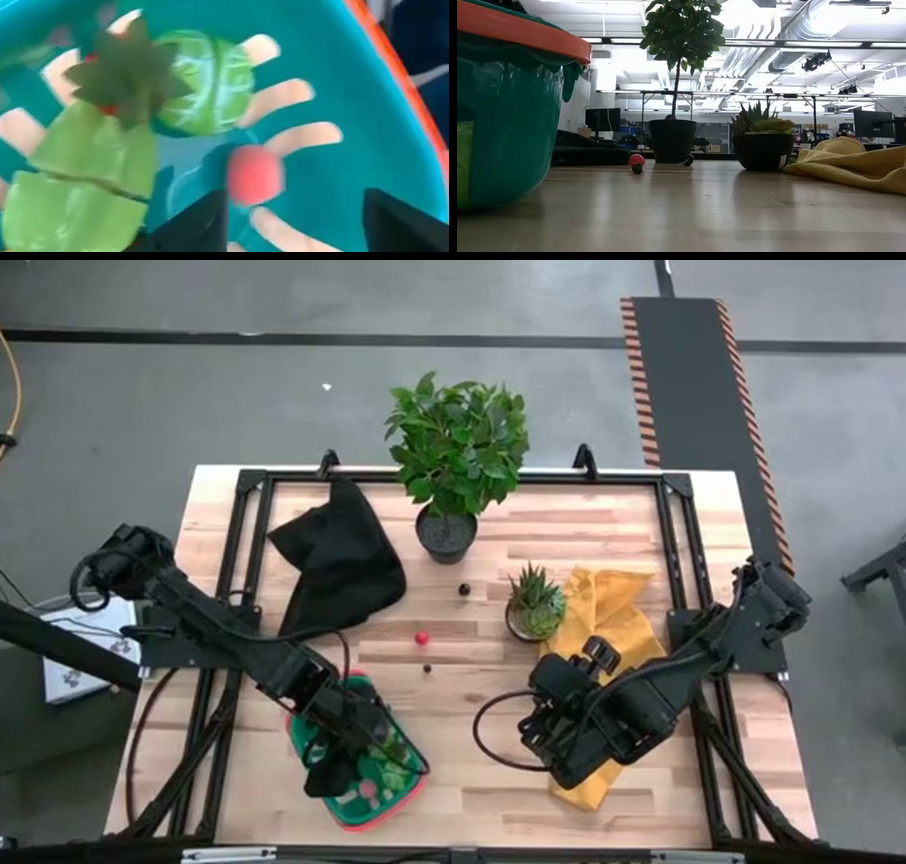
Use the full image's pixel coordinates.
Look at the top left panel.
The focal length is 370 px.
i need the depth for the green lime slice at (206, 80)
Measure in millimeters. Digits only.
157
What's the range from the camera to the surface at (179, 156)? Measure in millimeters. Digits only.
197
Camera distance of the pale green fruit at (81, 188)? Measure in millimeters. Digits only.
145
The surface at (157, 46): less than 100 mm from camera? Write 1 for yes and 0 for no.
0
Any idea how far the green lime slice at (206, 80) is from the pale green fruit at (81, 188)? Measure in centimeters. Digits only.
6.4
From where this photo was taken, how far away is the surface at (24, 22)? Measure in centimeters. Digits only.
8.9
